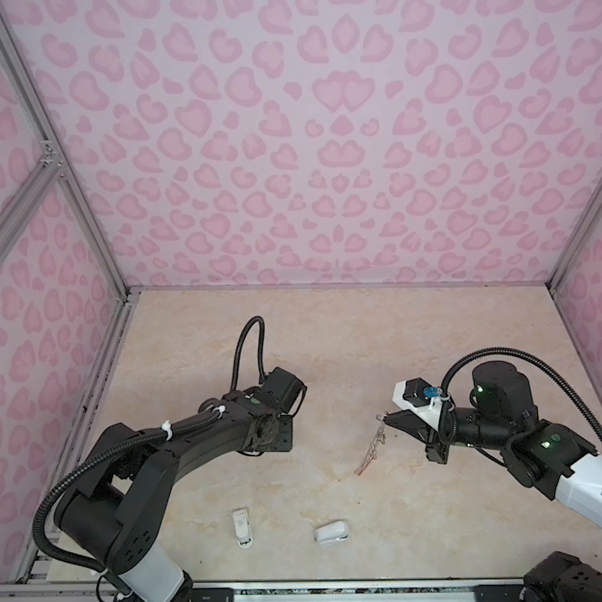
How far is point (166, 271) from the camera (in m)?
1.218
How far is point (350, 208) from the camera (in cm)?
107.7
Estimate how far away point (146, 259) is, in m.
1.187
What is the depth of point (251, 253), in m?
1.176
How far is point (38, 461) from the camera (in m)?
0.923
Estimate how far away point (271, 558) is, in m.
0.812
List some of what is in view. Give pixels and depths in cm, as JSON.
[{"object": "aluminium frame post", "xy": [120, 273], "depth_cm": 121.3}]
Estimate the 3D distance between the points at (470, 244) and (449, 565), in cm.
74.5
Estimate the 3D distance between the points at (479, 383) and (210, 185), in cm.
73.5
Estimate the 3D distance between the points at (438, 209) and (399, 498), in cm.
65.8
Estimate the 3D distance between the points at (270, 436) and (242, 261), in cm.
61.3
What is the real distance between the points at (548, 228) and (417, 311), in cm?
37.6
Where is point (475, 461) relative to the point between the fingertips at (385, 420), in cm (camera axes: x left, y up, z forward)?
-12.9, -5.2, -5.3
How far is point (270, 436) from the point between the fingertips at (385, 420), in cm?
18.9
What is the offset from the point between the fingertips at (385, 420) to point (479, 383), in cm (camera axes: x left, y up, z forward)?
-10.4, 7.8, -14.0
